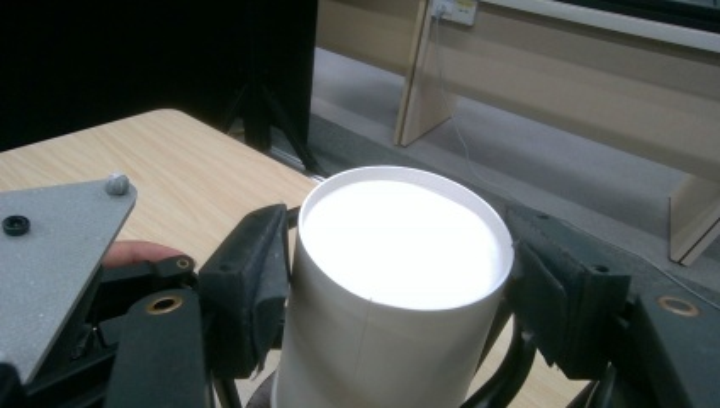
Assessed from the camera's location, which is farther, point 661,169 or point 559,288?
point 661,169

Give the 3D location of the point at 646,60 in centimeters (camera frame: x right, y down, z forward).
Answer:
(88.4, -44.3, 113.1)

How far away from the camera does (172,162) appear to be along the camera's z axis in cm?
36.4

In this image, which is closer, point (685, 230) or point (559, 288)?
point (559, 288)

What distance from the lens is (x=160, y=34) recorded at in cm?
101.6

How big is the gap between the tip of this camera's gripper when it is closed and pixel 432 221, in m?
0.020

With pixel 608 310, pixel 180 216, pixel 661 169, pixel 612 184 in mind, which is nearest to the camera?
pixel 608 310

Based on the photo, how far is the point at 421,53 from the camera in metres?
1.501

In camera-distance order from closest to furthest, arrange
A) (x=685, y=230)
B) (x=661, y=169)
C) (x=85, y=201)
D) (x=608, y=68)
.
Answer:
1. (x=85, y=201)
2. (x=608, y=68)
3. (x=685, y=230)
4. (x=661, y=169)

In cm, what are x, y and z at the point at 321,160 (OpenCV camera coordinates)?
(-16.3, -18.6, 159.5)

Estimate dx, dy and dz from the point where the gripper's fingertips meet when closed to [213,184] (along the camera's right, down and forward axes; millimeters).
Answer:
(-145, -25, 231)

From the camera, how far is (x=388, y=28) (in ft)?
4.972

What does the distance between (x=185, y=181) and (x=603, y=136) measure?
4.635 feet

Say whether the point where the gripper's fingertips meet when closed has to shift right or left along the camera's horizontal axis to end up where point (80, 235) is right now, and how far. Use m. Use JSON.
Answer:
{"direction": "left", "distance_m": 0.071}

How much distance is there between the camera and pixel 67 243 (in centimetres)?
7.9

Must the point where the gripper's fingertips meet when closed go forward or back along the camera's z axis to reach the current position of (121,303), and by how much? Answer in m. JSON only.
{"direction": "forward", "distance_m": 0.020}

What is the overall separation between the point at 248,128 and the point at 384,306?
1.485 metres

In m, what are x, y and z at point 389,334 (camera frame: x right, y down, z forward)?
(0.006, 0.024, 0.069)

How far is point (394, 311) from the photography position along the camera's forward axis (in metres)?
0.067

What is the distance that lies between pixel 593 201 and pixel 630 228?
183 mm

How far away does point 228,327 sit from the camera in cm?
6.4

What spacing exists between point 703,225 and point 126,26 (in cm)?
188.6

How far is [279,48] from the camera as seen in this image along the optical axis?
1232 mm

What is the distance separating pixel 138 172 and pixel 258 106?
1.117 meters

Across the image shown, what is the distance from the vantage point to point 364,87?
7.441ft

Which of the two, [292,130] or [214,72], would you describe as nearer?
[214,72]

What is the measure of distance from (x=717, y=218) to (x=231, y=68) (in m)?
1.710
